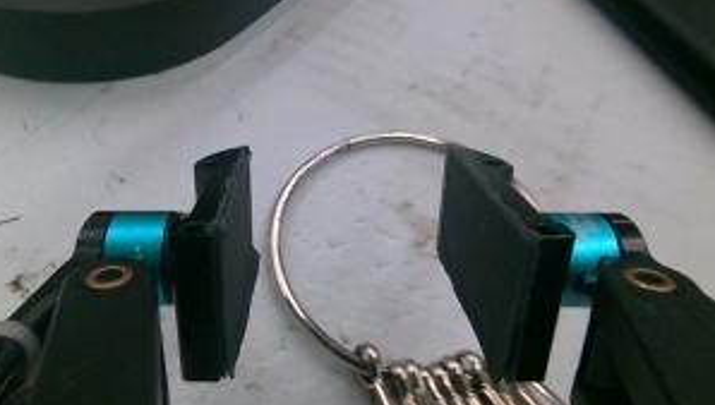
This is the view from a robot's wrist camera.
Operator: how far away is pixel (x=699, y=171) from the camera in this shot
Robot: The camera is 20.4 cm from pixel (x=699, y=171).
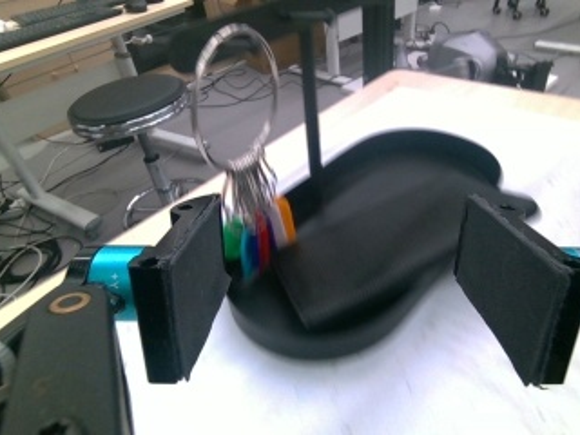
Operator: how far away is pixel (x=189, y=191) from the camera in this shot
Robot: The camera is 146.8 cm from pixel (x=189, y=191).
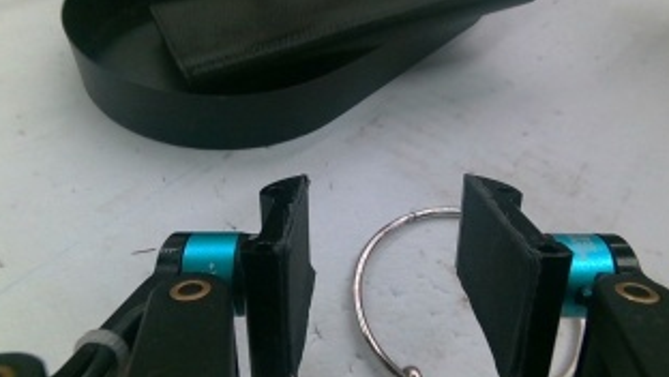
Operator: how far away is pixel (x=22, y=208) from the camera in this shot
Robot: The camera is 18.3 cm from pixel (x=22, y=208).
